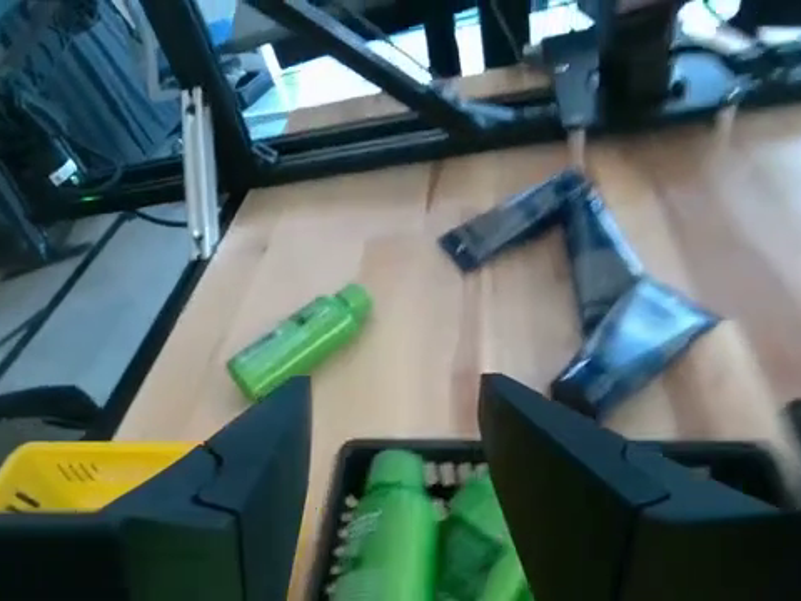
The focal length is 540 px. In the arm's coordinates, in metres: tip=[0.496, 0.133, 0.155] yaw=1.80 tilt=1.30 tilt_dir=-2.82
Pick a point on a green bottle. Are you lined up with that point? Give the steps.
Green bottle: at (281, 358)
Spot straight below the gripper: below the image
Error right in the image ~ -0.091 m
Error up in the image ~ 0.157 m
Image right, in the arm's axes = (cos(yaw), sin(yaw)) = (cos(1.80), sin(1.80)) = (-0.227, 0.974)
Image up, in the arm's axes = (-sin(yaw), cos(yaw)) = (-0.974, -0.227)
Move = error right * image right + error up * image up = -0.091 * (-0.227, 0.974) + 0.157 * (-0.974, -0.227) = (-0.132, -0.124) m
Target = tip + move = (0.496, 0.133) + (-0.132, -0.124) = (0.364, 0.009) m
Distance to move = sqrt((-0.132)**2 + (-0.124)**2) = 0.181 m
Lined up (within 0.02 m)? 0.181 >= 0.02, so no
